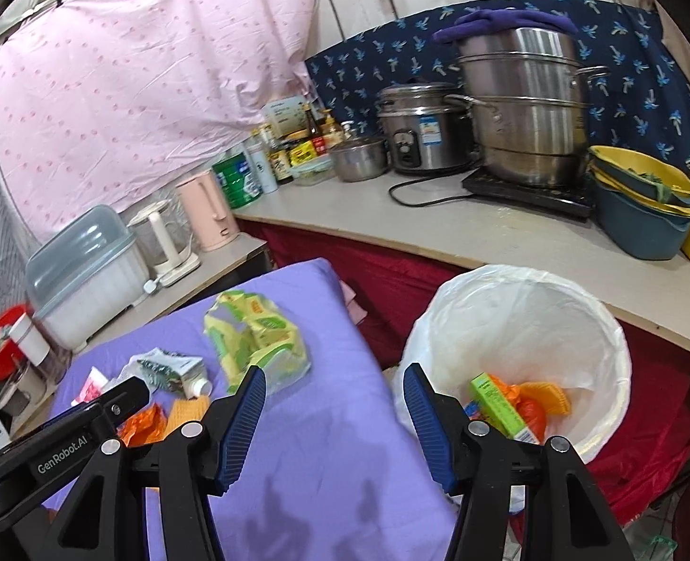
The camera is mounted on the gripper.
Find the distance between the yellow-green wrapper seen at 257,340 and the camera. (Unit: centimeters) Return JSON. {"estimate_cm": 32.1}
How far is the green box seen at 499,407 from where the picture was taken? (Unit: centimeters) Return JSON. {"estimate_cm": 34.6}
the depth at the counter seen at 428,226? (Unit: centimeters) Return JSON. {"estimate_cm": 50.5}
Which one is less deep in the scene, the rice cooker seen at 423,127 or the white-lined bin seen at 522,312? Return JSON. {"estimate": "white-lined bin"}
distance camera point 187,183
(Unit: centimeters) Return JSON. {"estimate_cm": 75.1}
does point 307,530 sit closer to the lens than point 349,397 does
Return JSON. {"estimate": true}
